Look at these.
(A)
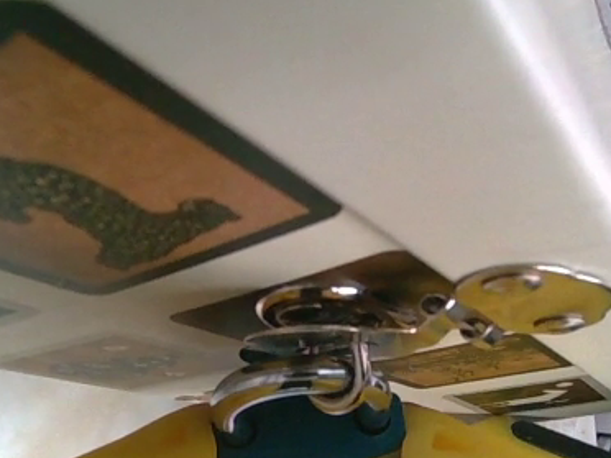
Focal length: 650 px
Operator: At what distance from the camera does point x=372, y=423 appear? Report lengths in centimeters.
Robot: About 8.5 cm
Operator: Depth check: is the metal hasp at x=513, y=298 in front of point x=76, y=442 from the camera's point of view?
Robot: Yes
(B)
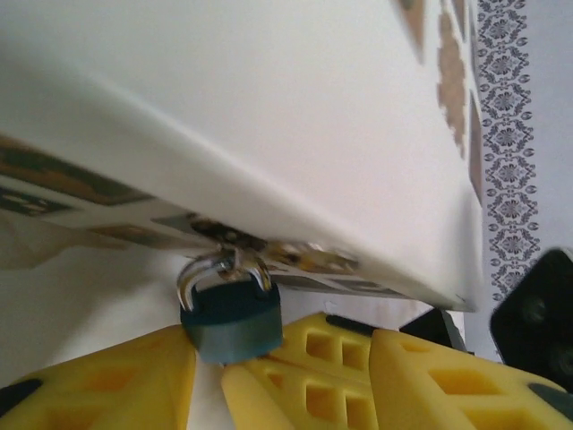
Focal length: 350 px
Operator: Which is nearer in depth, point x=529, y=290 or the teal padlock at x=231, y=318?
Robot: The teal padlock at x=231, y=318
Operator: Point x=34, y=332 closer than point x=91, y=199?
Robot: No
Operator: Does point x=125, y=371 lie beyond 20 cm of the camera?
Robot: No
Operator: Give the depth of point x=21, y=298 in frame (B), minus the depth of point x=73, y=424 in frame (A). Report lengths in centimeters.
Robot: -5.8 cm
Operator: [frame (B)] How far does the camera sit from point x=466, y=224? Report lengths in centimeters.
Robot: About 12.0 cm
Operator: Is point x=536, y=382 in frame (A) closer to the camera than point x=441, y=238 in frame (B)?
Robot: No
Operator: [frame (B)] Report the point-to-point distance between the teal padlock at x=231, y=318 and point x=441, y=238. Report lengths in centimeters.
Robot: About 5.9 cm
